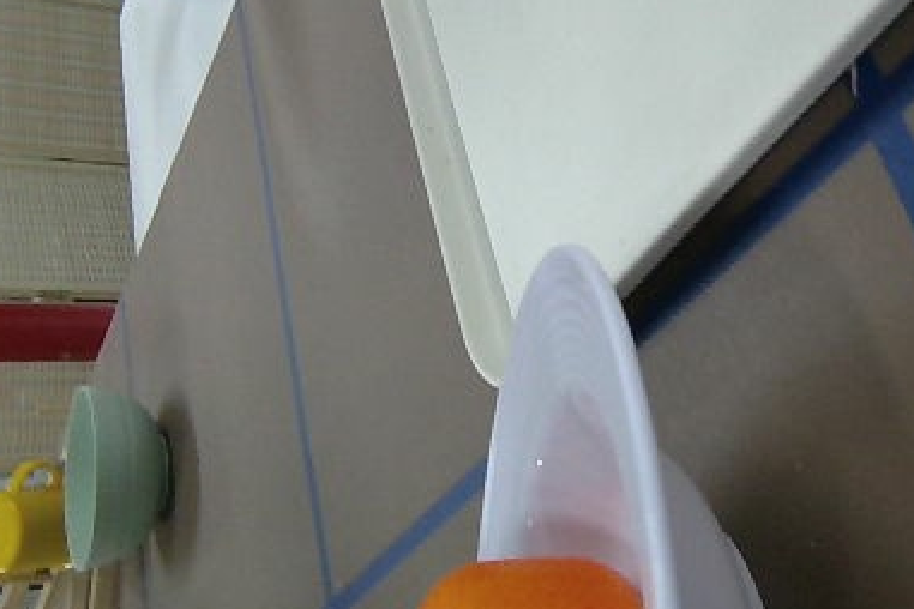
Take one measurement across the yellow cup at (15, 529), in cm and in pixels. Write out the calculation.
True size ≈ 7.8 cm
Opposite edges: (13, 474), (18, 572)
Apparent size = √((18 - 13)² + (572 - 474)²) = 98 px
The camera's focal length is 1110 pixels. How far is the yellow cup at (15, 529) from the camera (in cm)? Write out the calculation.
Depth = focal length × true size / apparent size = 1110 × 7.8 / 98 = 88.3 cm
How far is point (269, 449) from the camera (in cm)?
62.5
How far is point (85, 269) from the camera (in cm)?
194.8
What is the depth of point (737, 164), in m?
0.279
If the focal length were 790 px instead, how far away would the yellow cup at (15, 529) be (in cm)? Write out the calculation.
Depth = focal length × true size / apparent size = 790 × 7.8 / 98 = 62.9 cm
